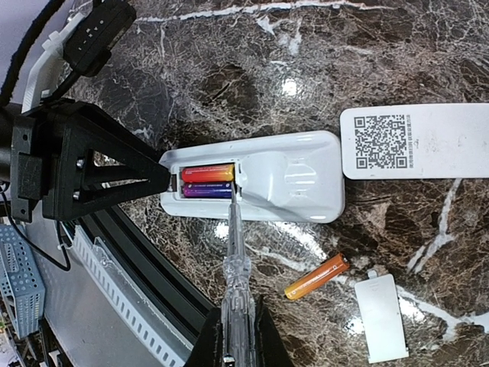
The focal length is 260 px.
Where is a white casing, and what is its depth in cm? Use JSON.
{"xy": [289, 176], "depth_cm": 13.4}
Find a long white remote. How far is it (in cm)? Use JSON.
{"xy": [406, 141], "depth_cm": 10.2}
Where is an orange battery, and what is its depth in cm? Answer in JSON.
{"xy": [337, 264], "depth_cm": 13.4}
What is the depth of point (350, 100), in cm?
13.5
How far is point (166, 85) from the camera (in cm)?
21.0
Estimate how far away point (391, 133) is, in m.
0.106
